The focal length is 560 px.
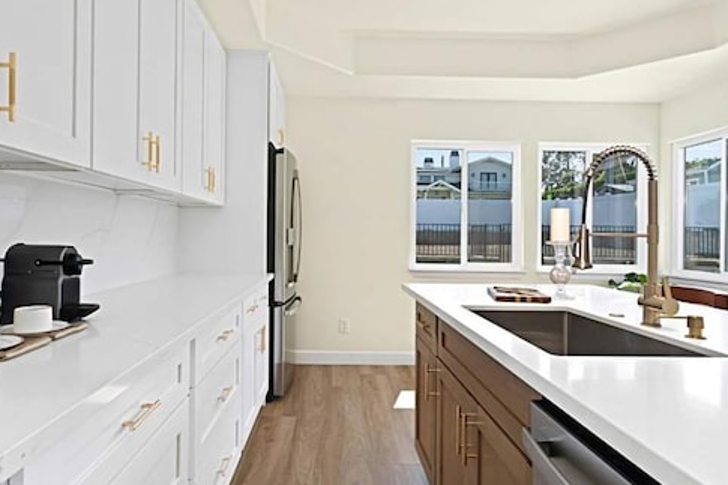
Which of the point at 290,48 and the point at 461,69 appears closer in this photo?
the point at 290,48

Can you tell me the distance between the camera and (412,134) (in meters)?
5.36

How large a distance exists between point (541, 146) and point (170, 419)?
4820 mm

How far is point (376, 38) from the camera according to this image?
4624mm

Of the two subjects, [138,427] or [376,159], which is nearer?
[138,427]

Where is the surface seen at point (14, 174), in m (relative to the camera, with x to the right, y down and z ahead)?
(-1.12, -0.22, 1.72)

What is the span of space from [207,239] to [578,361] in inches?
114

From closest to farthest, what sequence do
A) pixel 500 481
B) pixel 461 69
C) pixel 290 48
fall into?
pixel 500 481 → pixel 290 48 → pixel 461 69

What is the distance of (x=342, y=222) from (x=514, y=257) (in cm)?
172

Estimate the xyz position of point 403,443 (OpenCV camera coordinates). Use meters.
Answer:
(0.22, 1.17, 3.24)

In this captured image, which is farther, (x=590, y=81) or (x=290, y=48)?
(x=590, y=81)

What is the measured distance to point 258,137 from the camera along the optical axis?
3719mm

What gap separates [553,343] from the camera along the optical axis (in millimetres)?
2178

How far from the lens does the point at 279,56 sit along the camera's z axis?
13.2 feet

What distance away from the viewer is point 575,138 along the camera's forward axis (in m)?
5.51

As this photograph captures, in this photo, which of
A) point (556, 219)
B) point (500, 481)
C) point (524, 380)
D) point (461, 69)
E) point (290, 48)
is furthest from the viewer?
point (461, 69)

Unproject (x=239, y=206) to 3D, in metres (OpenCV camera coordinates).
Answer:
(-0.84, -0.24, 3.68)

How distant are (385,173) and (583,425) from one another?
450 cm

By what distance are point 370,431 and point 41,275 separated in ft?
7.82

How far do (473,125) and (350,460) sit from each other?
11.6 feet

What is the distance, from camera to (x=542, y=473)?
1.06 meters

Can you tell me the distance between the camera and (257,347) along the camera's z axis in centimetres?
328

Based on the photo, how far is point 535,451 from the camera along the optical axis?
43.5 inches
